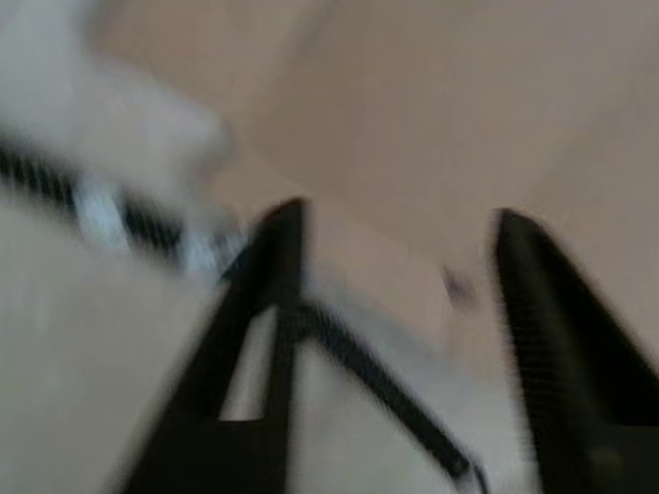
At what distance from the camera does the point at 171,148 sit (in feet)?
1.15

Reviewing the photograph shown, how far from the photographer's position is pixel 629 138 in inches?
13.92

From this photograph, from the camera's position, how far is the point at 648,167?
35.8cm

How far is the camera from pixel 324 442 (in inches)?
20.46

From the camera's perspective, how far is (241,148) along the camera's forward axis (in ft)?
1.14

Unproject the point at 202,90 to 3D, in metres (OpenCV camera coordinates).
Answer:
(-0.064, -0.079, 0.338)

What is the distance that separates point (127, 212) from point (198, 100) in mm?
74

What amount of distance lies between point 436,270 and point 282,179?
0.10 metres

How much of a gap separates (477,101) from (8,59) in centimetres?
22.9

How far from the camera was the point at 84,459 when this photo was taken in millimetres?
449

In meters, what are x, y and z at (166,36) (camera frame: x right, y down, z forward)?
(-0.079, -0.102, 0.322)

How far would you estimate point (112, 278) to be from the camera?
38.3 centimetres

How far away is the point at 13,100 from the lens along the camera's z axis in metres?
0.32

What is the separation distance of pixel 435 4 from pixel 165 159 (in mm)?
160

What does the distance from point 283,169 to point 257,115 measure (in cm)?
3.1

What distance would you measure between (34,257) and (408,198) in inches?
8.11

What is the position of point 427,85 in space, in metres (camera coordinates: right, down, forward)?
(0.051, -0.084, 0.345)

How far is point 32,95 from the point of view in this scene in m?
0.32
